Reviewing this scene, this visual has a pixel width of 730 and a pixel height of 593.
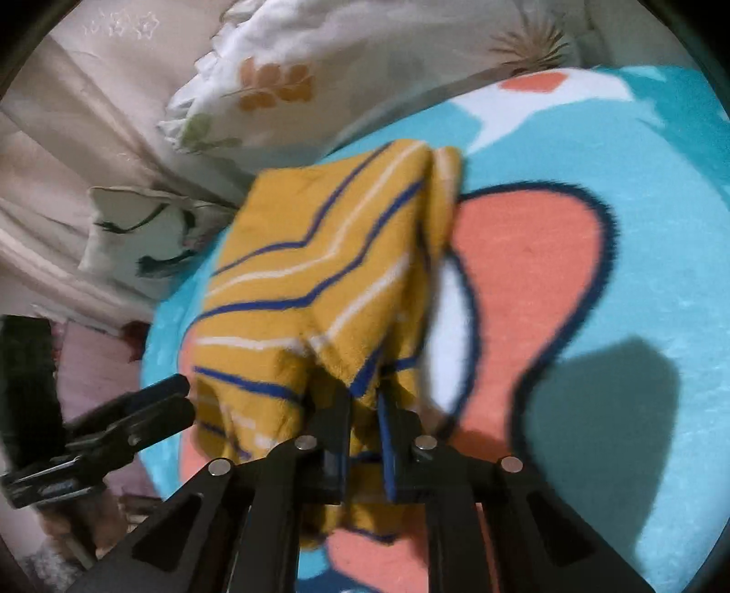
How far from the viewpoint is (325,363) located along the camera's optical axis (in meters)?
0.11

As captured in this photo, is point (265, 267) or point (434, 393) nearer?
point (434, 393)

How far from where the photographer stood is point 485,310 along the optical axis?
0.12 metres

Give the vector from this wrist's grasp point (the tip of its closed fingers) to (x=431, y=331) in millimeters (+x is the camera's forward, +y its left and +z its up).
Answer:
(10, -35, 28)

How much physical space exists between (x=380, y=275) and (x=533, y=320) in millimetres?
71

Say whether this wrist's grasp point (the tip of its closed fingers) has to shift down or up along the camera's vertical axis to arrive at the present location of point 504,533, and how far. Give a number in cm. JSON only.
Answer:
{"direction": "down", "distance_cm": 1.9}

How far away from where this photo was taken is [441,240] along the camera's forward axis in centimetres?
14.4

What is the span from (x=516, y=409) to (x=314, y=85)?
0.890 ft

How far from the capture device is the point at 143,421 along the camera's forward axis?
99 mm

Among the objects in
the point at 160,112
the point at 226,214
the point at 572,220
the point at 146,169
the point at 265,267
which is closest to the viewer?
the point at 572,220

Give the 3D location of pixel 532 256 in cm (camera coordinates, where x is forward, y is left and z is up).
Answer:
(11.4, -8.2, 2.7)

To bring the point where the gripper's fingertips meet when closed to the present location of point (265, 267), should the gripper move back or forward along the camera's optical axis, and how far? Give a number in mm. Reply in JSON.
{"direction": "forward", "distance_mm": 27}

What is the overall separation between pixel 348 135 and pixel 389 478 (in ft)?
0.94

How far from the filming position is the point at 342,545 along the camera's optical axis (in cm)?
12.3

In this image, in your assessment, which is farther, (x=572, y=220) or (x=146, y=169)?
(x=146, y=169)

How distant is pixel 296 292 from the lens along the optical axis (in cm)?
13.3

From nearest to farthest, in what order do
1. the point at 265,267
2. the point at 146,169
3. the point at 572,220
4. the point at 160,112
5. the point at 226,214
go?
the point at 572,220
the point at 265,267
the point at 160,112
the point at 146,169
the point at 226,214

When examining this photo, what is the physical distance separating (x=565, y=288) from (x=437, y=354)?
7.0cm

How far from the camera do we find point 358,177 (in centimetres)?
14.8

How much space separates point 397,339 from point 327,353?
3.2 cm

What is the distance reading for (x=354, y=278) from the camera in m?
0.12

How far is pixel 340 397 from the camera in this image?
0.340 feet

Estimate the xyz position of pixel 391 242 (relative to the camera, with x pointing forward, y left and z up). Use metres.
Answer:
(0.124, -0.014, 0.032)

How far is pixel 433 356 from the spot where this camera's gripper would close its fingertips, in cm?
3.9

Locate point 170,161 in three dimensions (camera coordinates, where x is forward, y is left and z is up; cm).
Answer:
(30.8, 28.9, 23.3)

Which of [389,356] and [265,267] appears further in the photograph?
[265,267]

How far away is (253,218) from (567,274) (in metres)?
0.25
